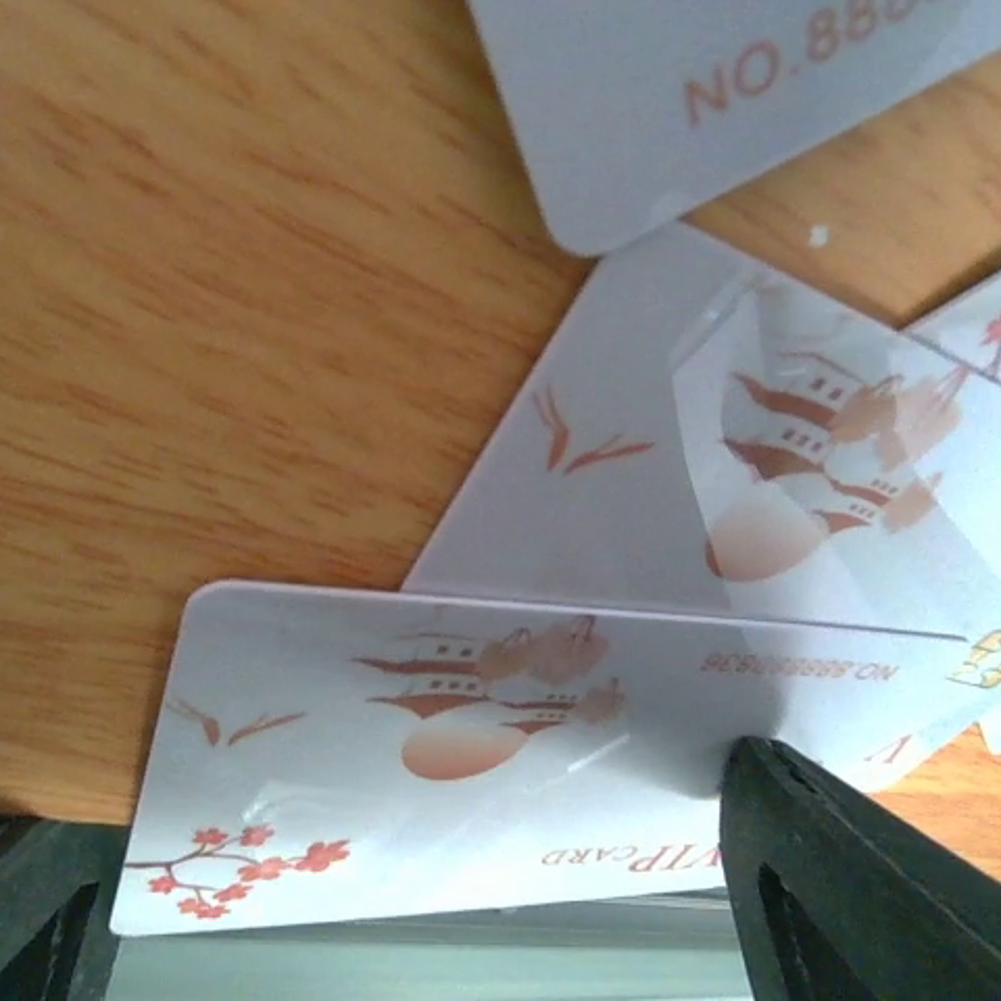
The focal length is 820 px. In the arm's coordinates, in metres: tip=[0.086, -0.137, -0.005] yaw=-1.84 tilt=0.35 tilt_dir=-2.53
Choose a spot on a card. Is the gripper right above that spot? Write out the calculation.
Card: pixel (372, 755)
Going straight down, the gripper lands at: (428, 783)
Error right in the image ≈ -0.007 m
Error up in the image ≈ 0.019 m
Image right, in the arm's axes = (cos(yaw), sin(yaw)) = (cos(-1.84), sin(-1.84)) = (-0.266, -0.964)
Image up, in the arm's axes = (-sin(yaw), cos(yaw)) = (0.964, -0.266)
Move = error right × image right + error up × image up = -0.007 × (-0.266, -0.964) + 0.019 × (0.964, -0.266) = (0.020, 0.002) m
Goal = tip + move = (0.086, -0.137) + (0.020, 0.002) = (0.106, -0.135) m
Length of the move = √(0.020² + 0.002²) = 0.02010 m
Lined up (within 0.02 m)? 0.02010 ≥ 0.02, so no
